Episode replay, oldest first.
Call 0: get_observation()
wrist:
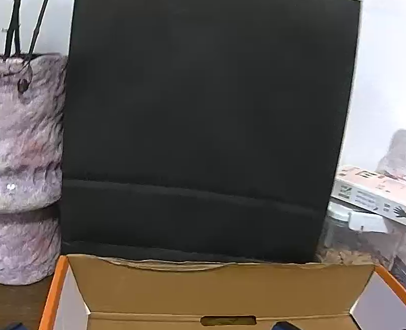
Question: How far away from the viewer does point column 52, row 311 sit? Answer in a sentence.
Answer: The depth is 9.0 inches.

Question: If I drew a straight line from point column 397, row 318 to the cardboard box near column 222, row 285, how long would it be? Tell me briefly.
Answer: About 7.2 inches.

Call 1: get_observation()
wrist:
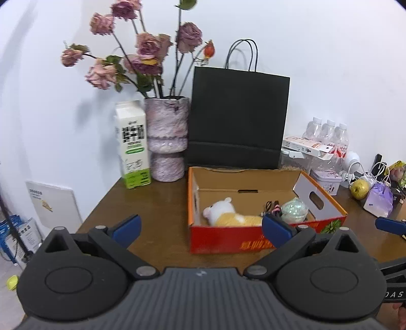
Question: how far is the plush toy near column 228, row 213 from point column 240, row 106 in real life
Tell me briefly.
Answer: Roughly 10.7 inches in a straight line.

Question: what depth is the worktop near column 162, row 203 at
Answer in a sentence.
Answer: The depth is 17.6 inches.

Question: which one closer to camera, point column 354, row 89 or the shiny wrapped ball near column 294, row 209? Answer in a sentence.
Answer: That would be the shiny wrapped ball near column 294, row 209.

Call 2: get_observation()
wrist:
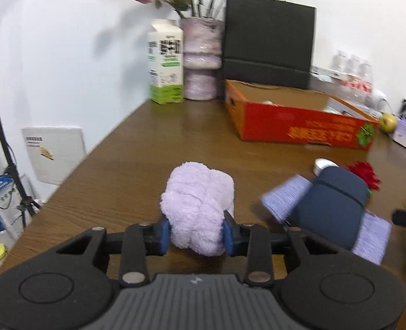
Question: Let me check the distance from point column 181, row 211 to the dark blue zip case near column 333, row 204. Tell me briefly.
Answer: ~5.6 inches

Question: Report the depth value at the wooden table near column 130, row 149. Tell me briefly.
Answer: 12.8 inches.

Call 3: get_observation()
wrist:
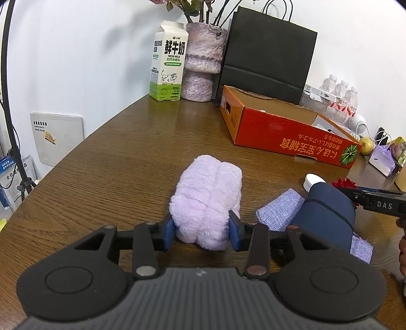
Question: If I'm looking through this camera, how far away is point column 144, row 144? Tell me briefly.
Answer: Somewhere near 11.0 inches.

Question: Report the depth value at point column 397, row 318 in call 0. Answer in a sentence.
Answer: I'd estimate 12.4 inches.

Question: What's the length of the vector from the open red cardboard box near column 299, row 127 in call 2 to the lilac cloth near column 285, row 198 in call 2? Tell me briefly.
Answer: Best guess: 8.0 inches.

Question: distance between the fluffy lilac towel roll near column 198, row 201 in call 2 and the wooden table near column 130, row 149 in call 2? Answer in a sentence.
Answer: The distance is about 9.0 inches.

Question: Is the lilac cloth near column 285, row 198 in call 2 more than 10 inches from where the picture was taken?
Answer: nope

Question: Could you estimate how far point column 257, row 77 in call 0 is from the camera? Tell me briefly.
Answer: Somewhere near 12.4 inches.

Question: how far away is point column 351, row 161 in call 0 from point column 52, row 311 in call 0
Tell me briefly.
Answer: About 15.5 inches.

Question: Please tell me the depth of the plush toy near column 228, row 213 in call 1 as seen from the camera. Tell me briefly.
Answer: Around 12.9 inches.

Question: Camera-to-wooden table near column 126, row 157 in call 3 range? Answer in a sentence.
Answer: The camera is 9.5 inches from the wooden table near column 126, row 157 in call 3.

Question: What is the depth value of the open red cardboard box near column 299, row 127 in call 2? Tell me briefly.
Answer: About 13.8 inches from the camera.

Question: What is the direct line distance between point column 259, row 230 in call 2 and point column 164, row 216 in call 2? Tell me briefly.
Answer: About 2.3 inches apart.

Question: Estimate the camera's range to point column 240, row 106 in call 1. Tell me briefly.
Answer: 17.8 inches or so.

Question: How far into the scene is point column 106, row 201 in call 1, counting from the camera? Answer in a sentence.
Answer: It's about 16.9 inches away.

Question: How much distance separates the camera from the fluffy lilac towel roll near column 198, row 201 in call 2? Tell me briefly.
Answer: 5.2 inches from the camera.

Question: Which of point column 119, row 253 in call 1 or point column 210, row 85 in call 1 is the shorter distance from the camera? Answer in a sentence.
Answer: It's point column 119, row 253 in call 1.

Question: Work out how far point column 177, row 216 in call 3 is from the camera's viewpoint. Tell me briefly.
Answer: 4.9 inches or so.

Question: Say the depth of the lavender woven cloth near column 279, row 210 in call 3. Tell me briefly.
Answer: Close to 6.6 inches.

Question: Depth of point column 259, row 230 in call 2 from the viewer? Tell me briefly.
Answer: Somewhere near 3.9 inches.

